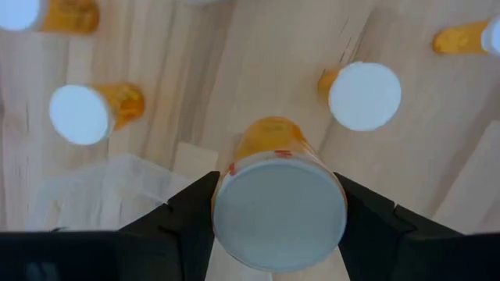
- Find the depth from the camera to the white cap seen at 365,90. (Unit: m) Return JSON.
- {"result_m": 0.166}
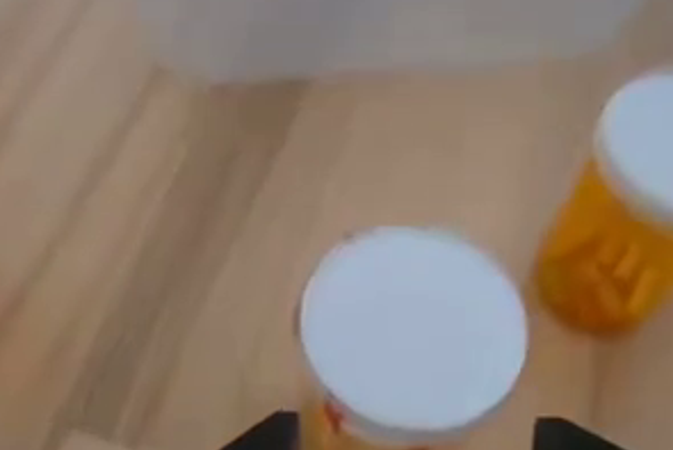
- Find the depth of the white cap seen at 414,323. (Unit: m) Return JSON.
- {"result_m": 0.141}
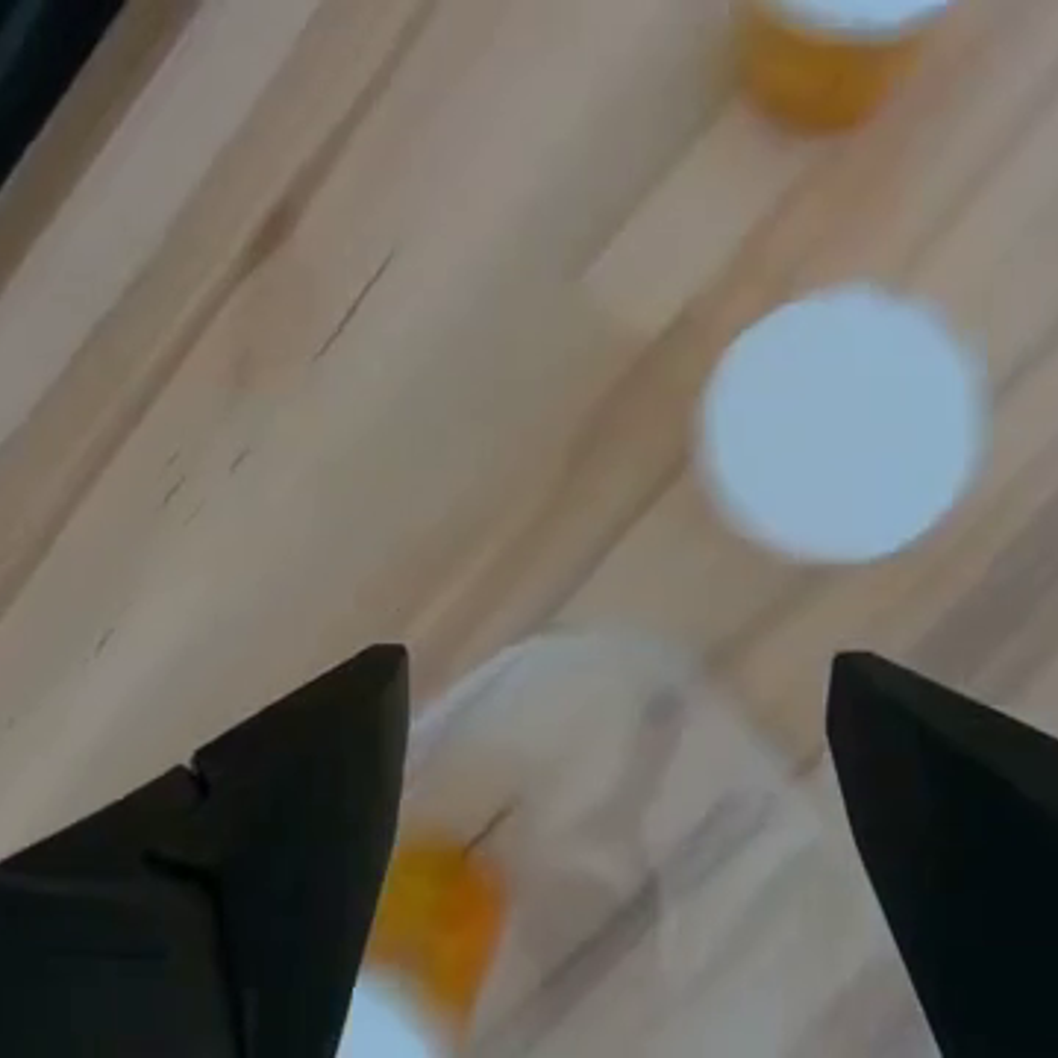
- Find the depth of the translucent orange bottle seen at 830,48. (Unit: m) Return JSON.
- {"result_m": 0.162}
